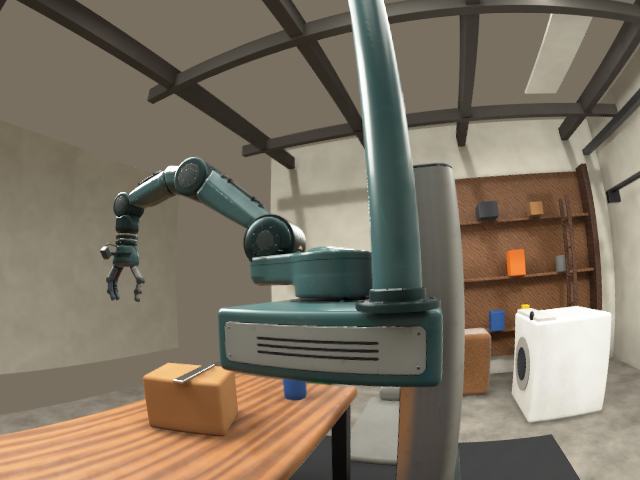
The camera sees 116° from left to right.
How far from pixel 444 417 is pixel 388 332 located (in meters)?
0.17

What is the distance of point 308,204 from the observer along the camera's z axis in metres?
4.35

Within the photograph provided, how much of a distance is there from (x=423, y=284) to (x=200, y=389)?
0.74 meters

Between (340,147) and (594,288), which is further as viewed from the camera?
(340,147)

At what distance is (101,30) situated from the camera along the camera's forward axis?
148.5cm

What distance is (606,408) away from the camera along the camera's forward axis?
1575 mm

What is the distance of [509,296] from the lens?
3.19 meters

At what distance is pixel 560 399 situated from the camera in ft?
5.70

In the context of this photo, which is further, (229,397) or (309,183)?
(309,183)

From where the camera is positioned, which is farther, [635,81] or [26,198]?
[26,198]

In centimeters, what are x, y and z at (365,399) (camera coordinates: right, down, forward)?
(46.8, 164.0, 293.5)

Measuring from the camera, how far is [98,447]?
22.78 inches

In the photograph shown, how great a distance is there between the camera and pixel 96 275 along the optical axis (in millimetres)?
3896

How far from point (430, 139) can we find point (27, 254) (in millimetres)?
5545

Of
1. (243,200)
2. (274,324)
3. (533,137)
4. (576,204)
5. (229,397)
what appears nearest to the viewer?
(274,324)

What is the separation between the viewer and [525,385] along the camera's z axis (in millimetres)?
2012

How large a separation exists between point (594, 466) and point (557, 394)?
2.606 feet

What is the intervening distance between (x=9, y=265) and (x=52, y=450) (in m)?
3.80

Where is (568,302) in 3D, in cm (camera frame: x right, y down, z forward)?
(267.9, 67.4, 261.2)

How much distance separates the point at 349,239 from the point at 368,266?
3621 mm

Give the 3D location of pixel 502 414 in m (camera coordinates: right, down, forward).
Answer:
(1.569, 1.500, 2.102)

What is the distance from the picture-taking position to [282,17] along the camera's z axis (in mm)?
1652

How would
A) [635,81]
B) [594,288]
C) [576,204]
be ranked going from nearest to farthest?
[635,81], [594,288], [576,204]
